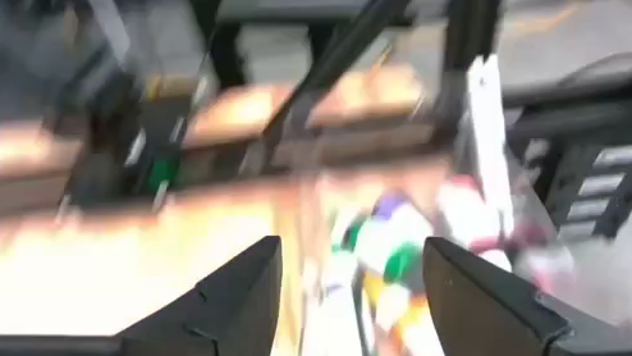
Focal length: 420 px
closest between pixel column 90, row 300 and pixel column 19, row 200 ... Pixel column 90, row 300
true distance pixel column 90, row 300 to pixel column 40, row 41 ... 23cm
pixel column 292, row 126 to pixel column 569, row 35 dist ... 219cm
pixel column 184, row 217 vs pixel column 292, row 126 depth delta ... 8cm
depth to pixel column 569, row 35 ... 202cm
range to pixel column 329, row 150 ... 42cm
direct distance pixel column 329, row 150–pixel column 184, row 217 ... 17cm
